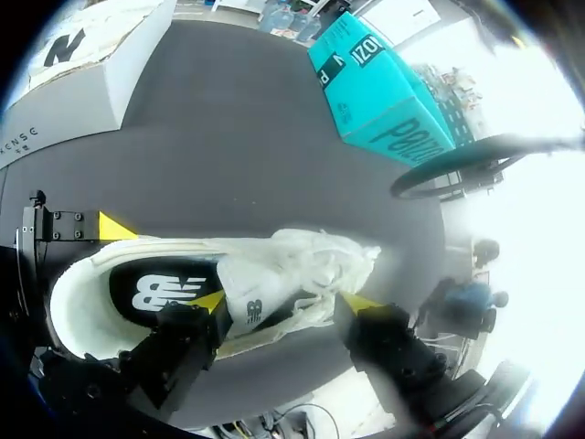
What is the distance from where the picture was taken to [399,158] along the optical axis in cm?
39.8

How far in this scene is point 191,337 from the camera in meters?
0.062

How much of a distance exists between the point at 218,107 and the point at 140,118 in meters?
0.101

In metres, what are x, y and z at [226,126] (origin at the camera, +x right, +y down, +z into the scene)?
(-0.073, -0.116, 0.207)

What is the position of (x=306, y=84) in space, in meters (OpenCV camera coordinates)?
(0.038, -0.259, 0.297)

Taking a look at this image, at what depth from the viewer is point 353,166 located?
0.311 metres

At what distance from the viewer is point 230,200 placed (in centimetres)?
19.9

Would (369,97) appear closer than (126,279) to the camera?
No

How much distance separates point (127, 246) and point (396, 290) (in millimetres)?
422

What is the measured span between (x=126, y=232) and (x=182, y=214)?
0.217 ft

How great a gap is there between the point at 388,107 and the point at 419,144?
0.170m

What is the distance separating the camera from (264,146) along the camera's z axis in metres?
0.229

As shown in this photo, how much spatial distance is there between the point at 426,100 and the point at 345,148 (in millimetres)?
467

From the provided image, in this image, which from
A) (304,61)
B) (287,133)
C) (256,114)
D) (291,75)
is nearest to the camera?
(256,114)

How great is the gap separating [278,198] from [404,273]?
33.1 cm

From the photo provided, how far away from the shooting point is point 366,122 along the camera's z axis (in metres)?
0.253

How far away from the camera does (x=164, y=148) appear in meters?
0.167

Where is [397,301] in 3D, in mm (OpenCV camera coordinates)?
(232, 167, 332)

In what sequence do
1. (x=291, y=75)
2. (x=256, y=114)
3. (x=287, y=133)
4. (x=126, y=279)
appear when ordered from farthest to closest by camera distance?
(x=291, y=75)
(x=287, y=133)
(x=256, y=114)
(x=126, y=279)

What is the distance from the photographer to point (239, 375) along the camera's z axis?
16.7 centimetres

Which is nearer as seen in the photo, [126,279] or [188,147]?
[126,279]

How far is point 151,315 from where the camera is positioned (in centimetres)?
10.8

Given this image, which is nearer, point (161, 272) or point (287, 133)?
point (161, 272)
